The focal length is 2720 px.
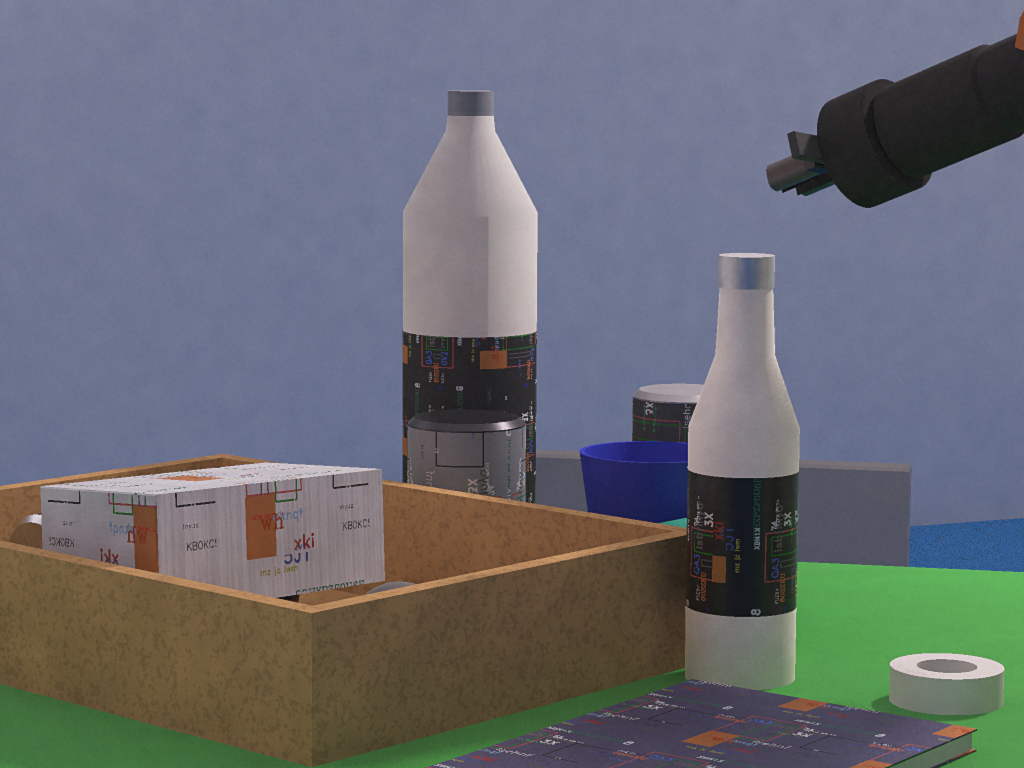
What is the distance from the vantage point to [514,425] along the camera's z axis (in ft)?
5.534

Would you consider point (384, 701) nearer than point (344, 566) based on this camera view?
Yes

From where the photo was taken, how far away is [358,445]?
17.007 feet

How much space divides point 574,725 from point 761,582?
0.166 metres

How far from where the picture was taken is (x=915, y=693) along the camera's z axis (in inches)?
55.66

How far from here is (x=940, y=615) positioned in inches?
64.98

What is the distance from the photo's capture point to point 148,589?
1371mm

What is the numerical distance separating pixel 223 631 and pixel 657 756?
0.733ft

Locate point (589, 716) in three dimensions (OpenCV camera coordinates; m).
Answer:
(0.039, 0.165, 1.355)

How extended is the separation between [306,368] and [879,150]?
3565 millimetres

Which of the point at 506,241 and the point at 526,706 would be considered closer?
the point at 526,706

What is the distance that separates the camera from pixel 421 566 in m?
1.647

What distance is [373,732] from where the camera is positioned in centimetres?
133.0

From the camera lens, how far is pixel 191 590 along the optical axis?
4.426 ft

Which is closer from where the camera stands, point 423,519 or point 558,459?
point 423,519

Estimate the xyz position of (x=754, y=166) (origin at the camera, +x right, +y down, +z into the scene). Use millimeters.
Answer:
(484, -434, 5440)

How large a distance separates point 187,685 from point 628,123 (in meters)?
4.038

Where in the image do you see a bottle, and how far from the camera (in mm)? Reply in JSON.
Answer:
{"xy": [470, 279], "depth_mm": 1739}
